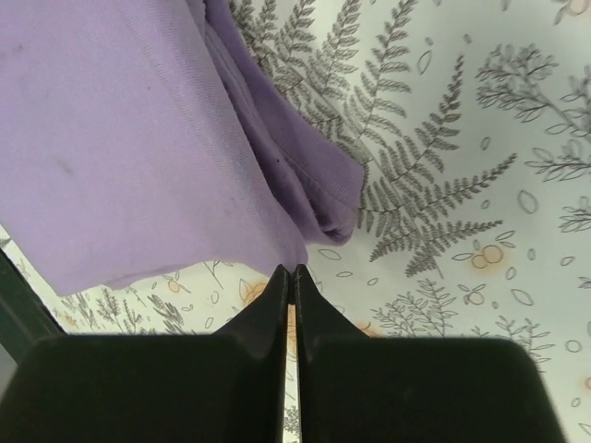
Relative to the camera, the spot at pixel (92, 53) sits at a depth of 18.0 cm.
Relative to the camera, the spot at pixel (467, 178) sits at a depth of 15.1 cm.
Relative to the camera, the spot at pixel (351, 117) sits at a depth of 15.9 cm.
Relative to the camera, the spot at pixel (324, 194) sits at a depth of 17.2 cm.
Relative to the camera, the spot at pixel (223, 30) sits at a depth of 16.1 cm.
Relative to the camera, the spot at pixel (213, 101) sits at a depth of 15.2 cm.
